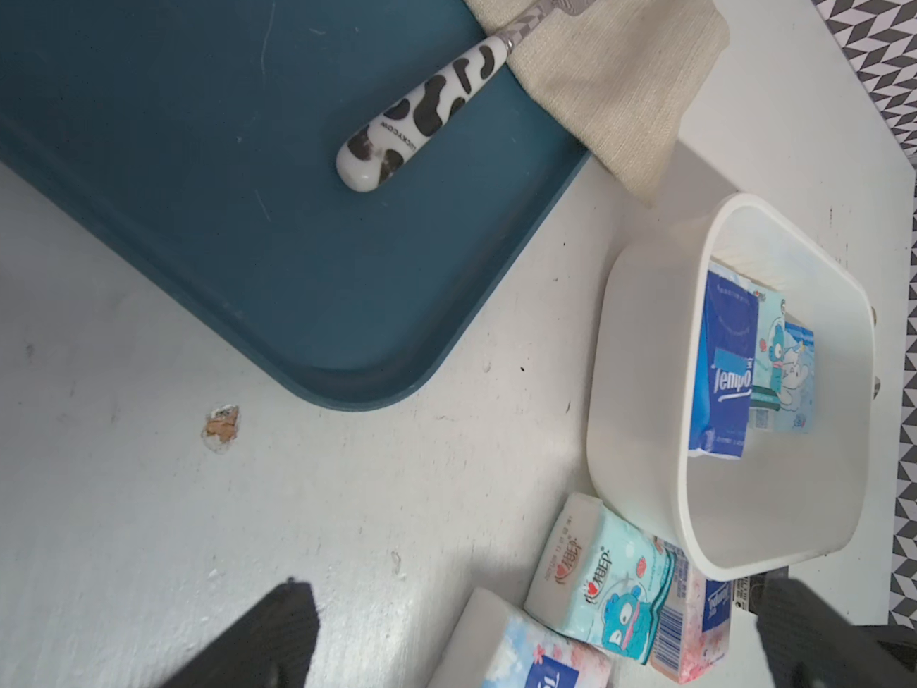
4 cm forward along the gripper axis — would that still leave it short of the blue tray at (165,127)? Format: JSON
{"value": true}
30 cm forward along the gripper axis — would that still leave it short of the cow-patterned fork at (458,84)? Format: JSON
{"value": false}
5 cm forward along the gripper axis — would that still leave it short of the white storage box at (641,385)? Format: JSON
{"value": true}
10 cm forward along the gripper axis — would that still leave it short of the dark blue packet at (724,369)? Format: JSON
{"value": true}
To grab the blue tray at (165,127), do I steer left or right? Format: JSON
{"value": "left"}
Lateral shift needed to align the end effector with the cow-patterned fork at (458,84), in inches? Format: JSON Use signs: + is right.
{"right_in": -0.7}
